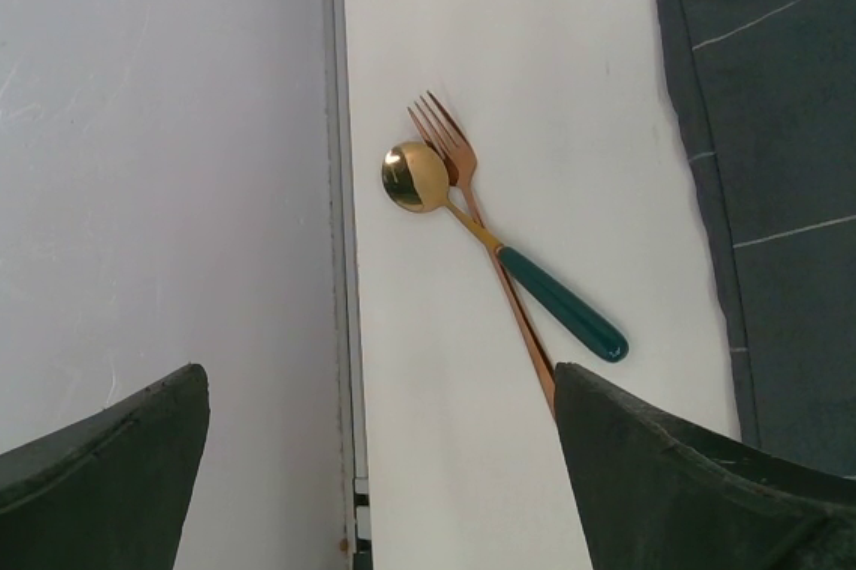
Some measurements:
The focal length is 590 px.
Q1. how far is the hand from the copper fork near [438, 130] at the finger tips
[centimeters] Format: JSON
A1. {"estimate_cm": 25.2}

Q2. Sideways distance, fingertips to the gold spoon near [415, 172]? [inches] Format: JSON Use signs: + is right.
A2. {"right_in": 0.8}

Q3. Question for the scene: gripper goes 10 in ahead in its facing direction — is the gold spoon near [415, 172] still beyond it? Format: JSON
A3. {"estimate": false}

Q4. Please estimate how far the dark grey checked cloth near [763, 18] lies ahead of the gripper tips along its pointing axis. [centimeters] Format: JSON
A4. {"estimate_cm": 17.6}

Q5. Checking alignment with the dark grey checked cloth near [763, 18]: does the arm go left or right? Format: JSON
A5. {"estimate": "right"}

